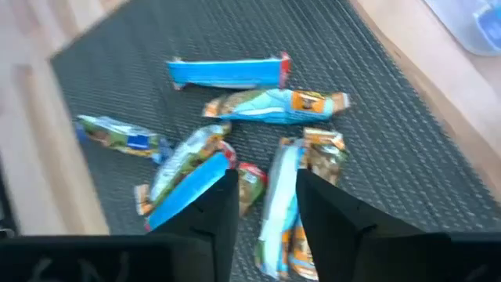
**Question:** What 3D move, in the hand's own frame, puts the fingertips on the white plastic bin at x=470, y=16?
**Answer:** Right by 0.179 m, up by 0.078 m, forward by 0.144 m.

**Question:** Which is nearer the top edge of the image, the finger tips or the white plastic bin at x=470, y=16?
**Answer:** The white plastic bin at x=470, y=16.

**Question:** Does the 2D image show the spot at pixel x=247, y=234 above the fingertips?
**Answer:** No.

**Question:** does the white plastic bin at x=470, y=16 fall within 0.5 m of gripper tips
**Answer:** Yes.

